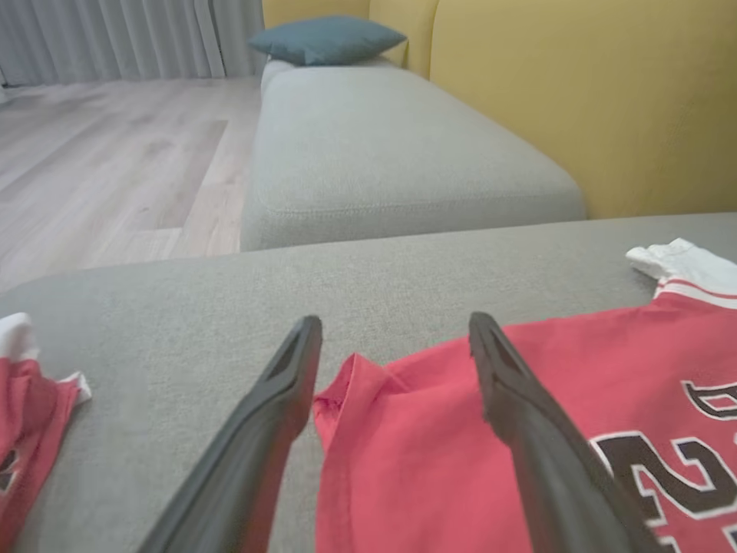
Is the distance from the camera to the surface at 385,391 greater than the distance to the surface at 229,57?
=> No
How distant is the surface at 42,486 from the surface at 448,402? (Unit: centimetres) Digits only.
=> 21.5
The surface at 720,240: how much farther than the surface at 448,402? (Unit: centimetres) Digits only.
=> 18.6
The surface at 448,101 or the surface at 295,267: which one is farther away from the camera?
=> surface at 448,101
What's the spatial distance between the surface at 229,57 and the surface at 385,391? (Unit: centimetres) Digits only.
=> 371.5
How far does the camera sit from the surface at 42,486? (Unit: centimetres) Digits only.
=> 19.1
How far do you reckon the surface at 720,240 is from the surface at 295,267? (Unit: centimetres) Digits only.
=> 45.8
